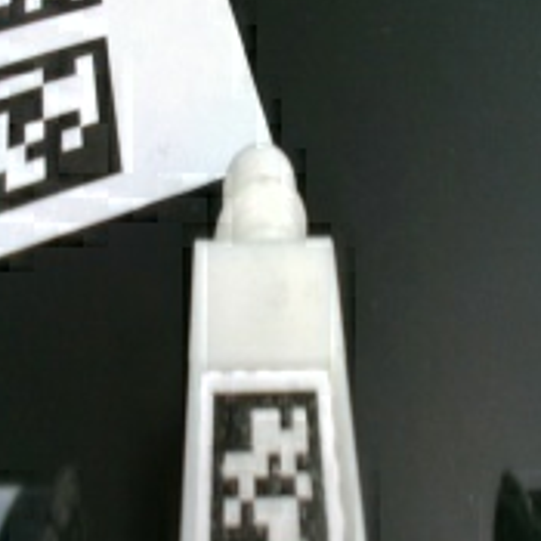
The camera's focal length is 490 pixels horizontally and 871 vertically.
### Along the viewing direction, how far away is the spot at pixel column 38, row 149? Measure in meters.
0.162 meters

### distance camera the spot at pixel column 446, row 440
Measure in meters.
0.121 meters

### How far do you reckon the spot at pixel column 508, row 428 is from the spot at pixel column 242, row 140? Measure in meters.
0.093 meters

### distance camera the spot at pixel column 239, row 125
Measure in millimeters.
169 millimeters

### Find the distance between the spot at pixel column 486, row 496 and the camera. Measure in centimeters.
11.6 centimeters

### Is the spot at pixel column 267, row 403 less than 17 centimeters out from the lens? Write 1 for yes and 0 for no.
1

